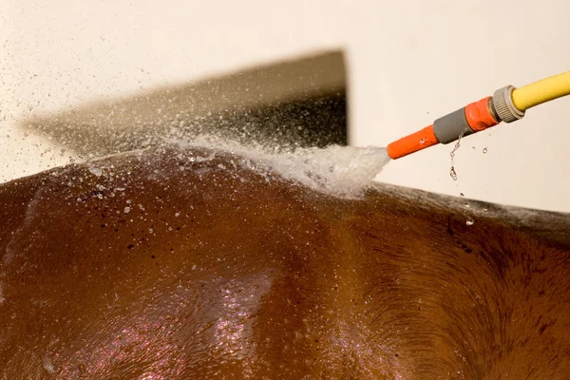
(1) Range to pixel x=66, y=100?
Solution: 1238 millimeters
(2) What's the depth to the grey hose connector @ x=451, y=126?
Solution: 892 millimeters
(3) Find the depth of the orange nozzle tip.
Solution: 937 millimeters
